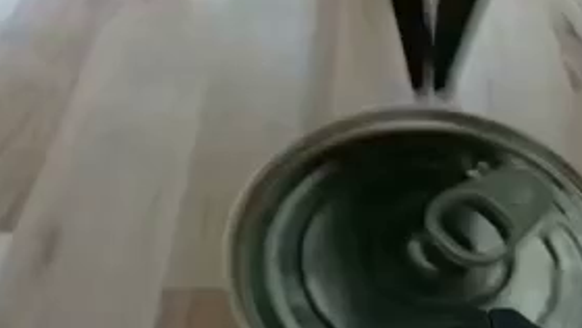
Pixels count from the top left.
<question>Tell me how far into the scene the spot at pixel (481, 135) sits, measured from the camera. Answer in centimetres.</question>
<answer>15.2 centimetres</answer>
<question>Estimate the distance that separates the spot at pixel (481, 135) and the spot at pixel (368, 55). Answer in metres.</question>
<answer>0.113 metres</answer>
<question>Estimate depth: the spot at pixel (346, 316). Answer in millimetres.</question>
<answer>130 millimetres</answer>
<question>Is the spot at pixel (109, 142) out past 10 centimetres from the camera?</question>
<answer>yes</answer>
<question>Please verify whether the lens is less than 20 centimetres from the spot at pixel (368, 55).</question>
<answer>no</answer>
